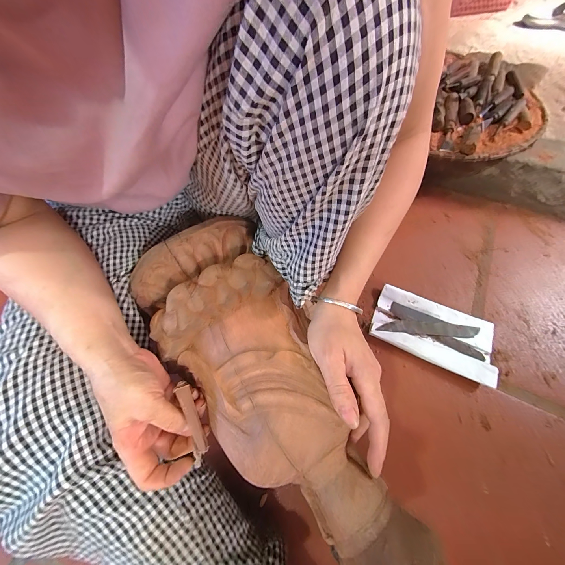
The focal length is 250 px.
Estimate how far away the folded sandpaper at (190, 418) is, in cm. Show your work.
Edge pixels: (179, 382), (202, 461)
Actual span: about 8.1 cm
Span in the image = sqrt((202 - 179)^2 + (461 - 382)^2) = 82 px
Depth = focal length * actual span / span in the image = 250 * 8.1 / 82 = 24.7 cm
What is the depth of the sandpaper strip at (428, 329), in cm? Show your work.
Edge pixels: (379, 326), (478, 332)
Actual span: about 18.7 cm
Span in the image = sqrt((478 - 379)^2 + (332 - 326)^2) = 99 px
Depth = focal length * actual span / span in the image = 250 * 18.7 / 99 = 47.2 cm
